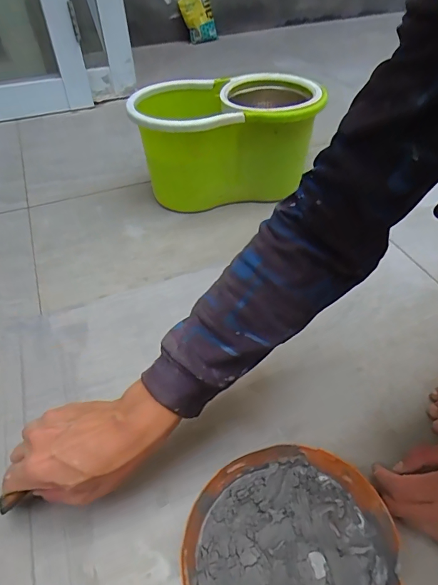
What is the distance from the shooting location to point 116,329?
0.557 m

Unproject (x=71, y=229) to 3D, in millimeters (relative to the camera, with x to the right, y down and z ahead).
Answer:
(-346, -148, 938)

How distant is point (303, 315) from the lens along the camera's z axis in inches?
14.09

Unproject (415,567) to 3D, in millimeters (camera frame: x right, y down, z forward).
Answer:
(178, 249, 362)

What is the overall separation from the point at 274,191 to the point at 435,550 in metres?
0.782

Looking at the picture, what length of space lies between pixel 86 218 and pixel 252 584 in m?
0.843

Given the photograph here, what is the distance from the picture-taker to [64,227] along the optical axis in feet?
3.101

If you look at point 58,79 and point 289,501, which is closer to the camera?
point 289,501

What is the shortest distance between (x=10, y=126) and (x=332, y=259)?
1.416 meters

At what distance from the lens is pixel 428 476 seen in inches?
14.06

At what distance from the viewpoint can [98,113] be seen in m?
1.355

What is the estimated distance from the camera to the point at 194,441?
0.445 metres

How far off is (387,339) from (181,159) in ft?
1.815

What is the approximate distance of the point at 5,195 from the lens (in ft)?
3.406

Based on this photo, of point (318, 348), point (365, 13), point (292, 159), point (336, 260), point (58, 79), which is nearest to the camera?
point (336, 260)

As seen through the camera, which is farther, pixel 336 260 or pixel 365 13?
pixel 365 13

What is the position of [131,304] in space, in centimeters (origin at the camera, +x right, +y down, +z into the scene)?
(-13.0, 1.7, 58.9)

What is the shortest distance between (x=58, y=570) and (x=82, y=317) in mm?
305

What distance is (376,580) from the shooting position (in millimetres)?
342

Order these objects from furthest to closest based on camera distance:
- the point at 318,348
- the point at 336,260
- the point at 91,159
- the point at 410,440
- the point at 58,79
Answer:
the point at 58,79 → the point at 91,159 → the point at 318,348 → the point at 410,440 → the point at 336,260

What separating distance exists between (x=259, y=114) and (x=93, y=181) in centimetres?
49.8

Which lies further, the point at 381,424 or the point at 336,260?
the point at 381,424

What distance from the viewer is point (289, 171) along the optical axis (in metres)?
0.954
